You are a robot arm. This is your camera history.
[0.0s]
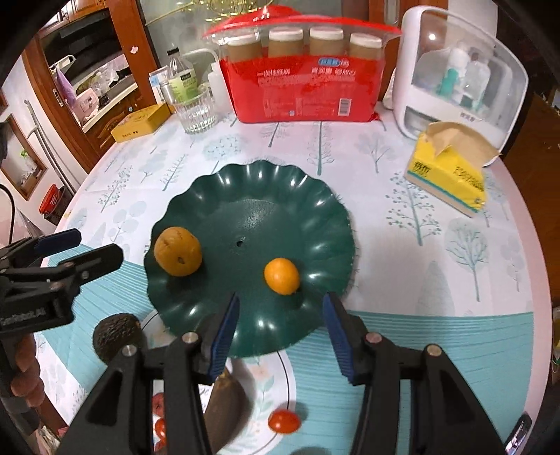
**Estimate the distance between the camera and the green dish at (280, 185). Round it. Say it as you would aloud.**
twenty-seven centimetres

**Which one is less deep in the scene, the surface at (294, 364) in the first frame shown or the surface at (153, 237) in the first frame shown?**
the surface at (294, 364) in the first frame shown

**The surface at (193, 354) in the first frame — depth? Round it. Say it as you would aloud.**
seven centimetres

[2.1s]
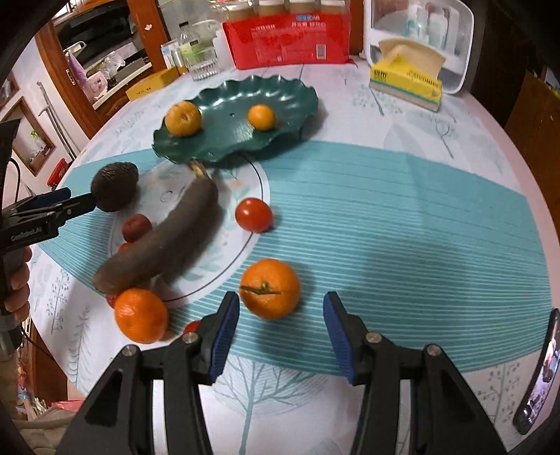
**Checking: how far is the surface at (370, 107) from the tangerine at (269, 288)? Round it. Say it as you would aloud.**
thirty centimetres

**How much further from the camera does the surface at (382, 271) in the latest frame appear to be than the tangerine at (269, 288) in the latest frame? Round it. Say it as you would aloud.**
three centimetres

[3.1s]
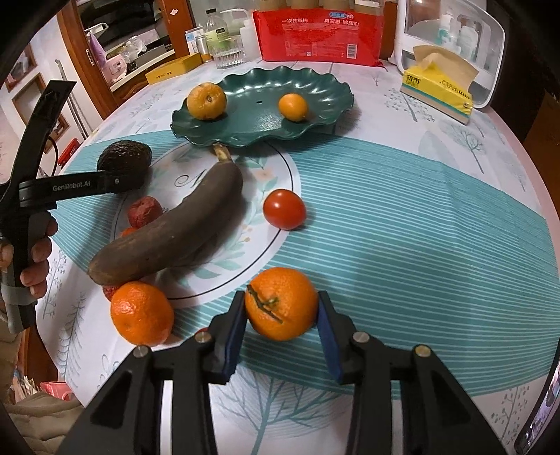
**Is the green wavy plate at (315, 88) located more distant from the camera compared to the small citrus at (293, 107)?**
yes

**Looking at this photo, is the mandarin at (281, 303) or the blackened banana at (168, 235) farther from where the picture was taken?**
the blackened banana

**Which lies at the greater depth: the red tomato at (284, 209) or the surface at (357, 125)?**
the surface at (357, 125)

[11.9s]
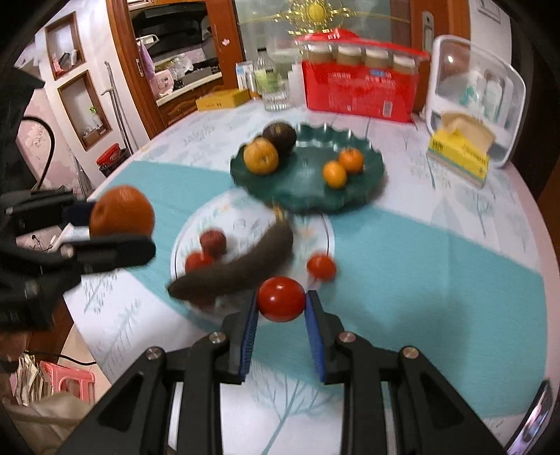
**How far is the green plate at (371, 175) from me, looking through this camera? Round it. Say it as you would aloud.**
twenty-eight centimetres

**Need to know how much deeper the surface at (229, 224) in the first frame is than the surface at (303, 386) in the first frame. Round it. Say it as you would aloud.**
nine centimetres

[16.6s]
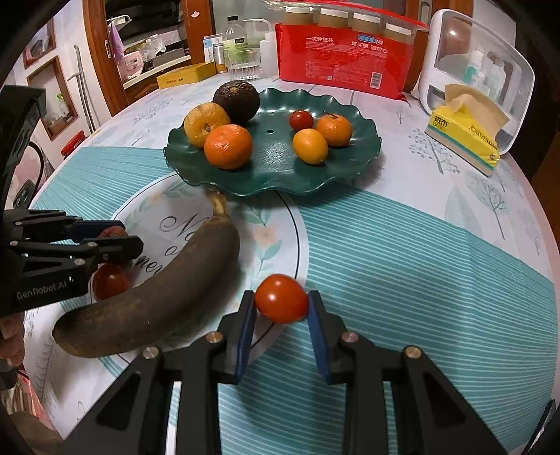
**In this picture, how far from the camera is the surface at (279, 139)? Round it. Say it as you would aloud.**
twenty-two centimetres

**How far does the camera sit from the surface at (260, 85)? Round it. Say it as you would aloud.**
thirty-seven centimetres

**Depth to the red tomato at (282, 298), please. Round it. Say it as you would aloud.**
eleven centimetres

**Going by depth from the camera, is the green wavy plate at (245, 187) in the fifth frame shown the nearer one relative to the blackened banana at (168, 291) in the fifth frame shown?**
no

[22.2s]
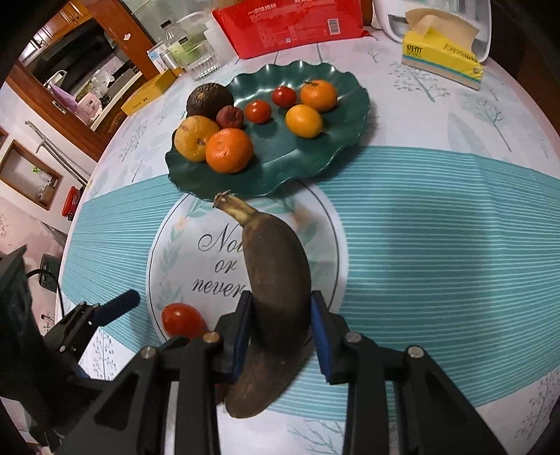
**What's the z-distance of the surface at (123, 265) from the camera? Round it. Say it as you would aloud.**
twenty-two centimetres

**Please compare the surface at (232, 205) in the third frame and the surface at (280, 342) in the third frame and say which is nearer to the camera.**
the surface at (280, 342) in the third frame

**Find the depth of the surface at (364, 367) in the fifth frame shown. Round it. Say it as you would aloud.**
six centimetres

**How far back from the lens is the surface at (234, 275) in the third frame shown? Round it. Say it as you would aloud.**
fourteen centimetres

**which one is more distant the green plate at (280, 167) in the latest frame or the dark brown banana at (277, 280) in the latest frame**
the green plate

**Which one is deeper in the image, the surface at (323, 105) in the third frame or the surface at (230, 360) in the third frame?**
the surface at (323, 105) in the third frame

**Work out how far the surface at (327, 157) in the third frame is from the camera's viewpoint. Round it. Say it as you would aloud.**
nineteen centimetres

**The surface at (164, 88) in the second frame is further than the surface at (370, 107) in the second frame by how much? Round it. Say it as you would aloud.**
twenty centimetres

